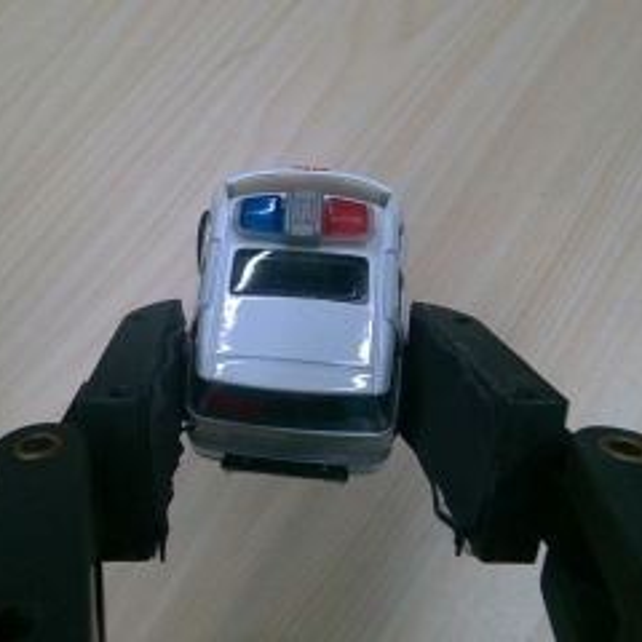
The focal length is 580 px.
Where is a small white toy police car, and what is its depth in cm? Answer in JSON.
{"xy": [298, 333], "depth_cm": 9.4}
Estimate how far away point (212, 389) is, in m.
0.09
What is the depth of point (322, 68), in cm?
23.5
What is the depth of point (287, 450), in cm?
9.6
